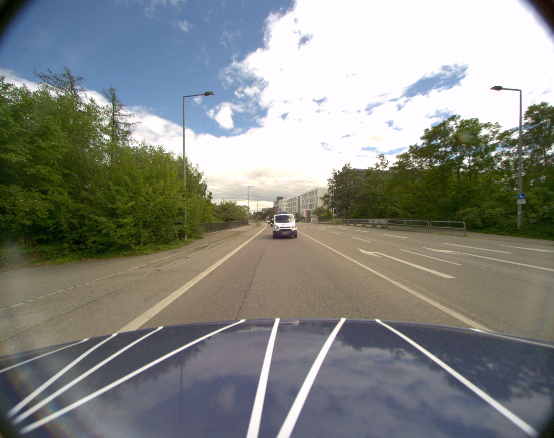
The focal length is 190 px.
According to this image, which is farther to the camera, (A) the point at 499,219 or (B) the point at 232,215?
(B) the point at 232,215

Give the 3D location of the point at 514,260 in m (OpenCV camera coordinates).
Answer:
(8.54, 1.43, 7.03)

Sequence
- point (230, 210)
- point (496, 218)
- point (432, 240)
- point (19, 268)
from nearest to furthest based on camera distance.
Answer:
1. point (19, 268)
2. point (432, 240)
3. point (496, 218)
4. point (230, 210)

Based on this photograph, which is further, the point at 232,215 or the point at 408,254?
the point at 232,215

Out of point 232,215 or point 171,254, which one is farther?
point 232,215

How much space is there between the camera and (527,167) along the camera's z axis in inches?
674

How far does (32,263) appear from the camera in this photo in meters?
8.41

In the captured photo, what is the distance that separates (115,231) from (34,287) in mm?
4468

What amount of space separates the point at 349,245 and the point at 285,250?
4103mm

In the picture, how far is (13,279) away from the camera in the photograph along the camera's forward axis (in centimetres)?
677

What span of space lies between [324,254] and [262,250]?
3517 millimetres

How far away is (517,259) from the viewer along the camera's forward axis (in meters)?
7.17

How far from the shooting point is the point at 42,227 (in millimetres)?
8530

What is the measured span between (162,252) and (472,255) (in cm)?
1467

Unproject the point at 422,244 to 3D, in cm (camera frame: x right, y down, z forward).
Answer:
(821, 136, 1108)

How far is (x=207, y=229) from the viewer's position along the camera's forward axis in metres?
18.8

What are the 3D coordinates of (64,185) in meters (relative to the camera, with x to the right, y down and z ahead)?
(-12.54, -2.06, 11.42)

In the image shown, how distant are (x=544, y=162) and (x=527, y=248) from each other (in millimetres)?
14852

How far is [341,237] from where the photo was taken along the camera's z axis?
16000 mm

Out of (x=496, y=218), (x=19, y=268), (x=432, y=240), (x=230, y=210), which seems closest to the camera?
(x=19, y=268)

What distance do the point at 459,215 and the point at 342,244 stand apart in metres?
13.1

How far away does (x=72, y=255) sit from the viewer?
9582mm

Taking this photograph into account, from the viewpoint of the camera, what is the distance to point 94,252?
30.4 feet
